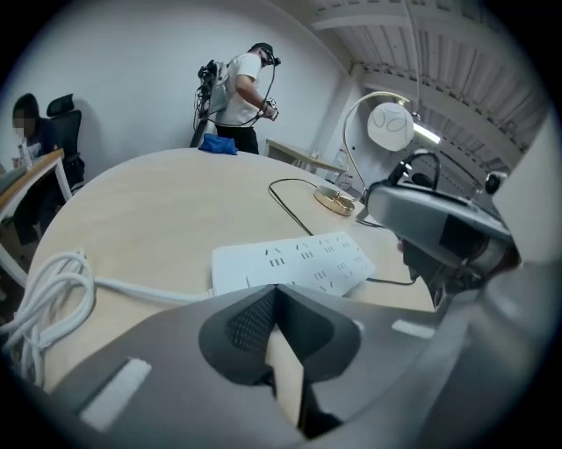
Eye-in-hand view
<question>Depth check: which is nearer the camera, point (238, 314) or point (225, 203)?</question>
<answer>Point (238, 314) is closer to the camera.</answer>
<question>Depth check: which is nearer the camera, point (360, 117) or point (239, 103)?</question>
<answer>Point (239, 103) is closer to the camera.</answer>
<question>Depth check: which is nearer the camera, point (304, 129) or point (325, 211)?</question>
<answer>Point (325, 211) is closer to the camera.</answer>
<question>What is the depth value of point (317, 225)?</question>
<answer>Approximately 277 millimeters.</answer>
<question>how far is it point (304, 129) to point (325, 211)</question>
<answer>2348 millimeters or so.</answer>
